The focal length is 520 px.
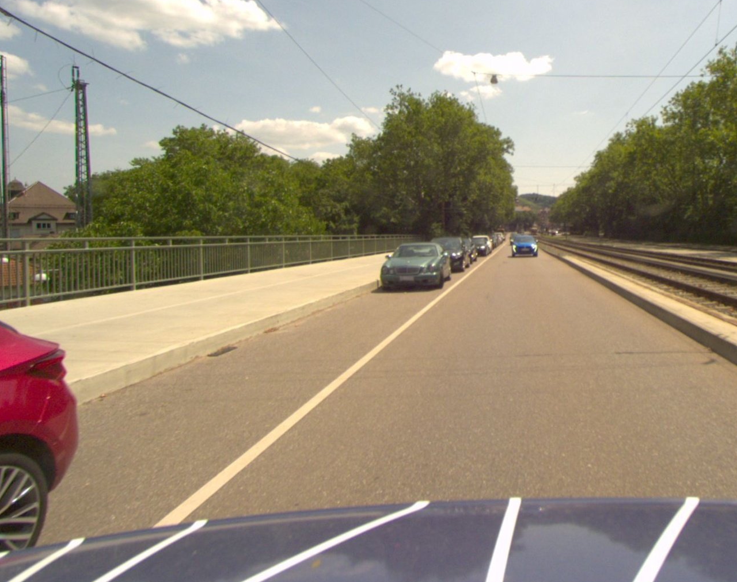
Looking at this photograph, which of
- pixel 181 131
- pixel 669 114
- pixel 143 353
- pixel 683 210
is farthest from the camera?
pixel 181 131

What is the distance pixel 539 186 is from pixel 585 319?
55850mm

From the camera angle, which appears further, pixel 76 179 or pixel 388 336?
pixel 76 179

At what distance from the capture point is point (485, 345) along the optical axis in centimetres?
773

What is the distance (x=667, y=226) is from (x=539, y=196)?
2132 cm

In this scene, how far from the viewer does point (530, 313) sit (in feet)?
33.7

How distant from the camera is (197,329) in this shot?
959cm

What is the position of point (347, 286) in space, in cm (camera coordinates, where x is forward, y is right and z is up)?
(1574, -43, 17)

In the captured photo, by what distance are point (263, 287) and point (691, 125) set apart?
1831 inches

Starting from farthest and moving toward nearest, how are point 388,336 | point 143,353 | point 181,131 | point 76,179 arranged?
point 181,131 → point 76,179 → point 388,336 → point 143,353

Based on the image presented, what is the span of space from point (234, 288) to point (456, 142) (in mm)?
42078

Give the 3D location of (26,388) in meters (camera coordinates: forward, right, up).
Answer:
(3.27, -1.61, -0.46)

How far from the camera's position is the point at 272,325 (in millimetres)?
9923

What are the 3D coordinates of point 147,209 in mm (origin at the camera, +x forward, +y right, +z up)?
(25352, -8809, 3592)

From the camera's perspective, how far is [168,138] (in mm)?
72455

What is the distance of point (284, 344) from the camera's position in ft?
30.0

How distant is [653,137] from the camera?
160 feet

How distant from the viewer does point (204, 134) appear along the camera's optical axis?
233ft

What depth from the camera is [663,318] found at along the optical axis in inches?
305

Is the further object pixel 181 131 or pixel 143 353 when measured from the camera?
pixel 181 131

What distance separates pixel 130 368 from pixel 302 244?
52.3 feet

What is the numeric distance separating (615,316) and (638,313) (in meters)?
0.63

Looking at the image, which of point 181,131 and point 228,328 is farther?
point 181,131
